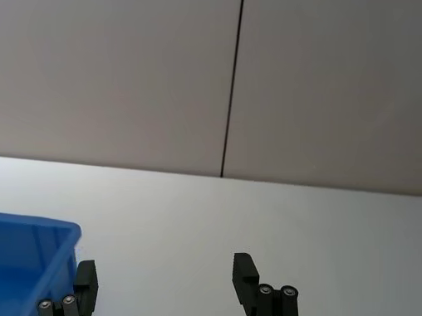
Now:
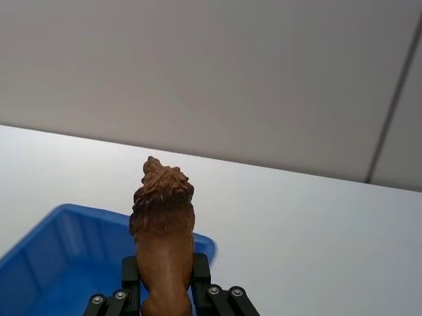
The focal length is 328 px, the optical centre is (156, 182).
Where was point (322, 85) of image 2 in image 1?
[176, 98]
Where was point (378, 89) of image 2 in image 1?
[216, 100]
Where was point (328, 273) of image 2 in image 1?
[185, 248]
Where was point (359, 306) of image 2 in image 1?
[206, 269]
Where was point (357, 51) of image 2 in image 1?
[197, 70]
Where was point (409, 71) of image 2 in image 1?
[234, 87]
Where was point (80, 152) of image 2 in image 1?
out of view
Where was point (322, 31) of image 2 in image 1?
[170, 53]
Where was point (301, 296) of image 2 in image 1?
[162, 268]
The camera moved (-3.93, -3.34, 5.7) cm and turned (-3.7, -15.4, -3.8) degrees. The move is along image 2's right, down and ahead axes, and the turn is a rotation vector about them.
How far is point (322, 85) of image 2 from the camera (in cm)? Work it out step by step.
In image 1: (176, 98)
Lens distortion: small
Corrected for the turn = (176, 98) rotated by (3.7, 15.4, 3.8) degrees = (276, 74)
Parallax in x = 276 - 322 = -46 px
Pixels from centre = 276 - 156 = 120 px
Depth = (focal length * move right - pixels from centre * move ahead) / parallax = (328 * (-3.93) - 120 * 5.7) / (-46) = (-1289.04 - 684) / (-46) = -1973.04 / (-46) = 42.9 cm
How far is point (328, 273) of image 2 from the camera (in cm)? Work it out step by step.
In image 1: (185, 248)
Lens distortion: small
Corrected for the turn = (185, 248) rotated by (3.7, 15.4, 3.8) degrees = (273, 234)
Parallax in x = 273 - 328 = -55 px
Pixels from centre = 273 - 156 = 117 px
Depth = (focal length * move right - pixels from centre * move ahead) / parallax = (328 * (-3.93) - 117 * 5.7) / (-55) = (-1289.04 - 666.9) / (-55) = -1955.94 / (-55) = 35.6 cm
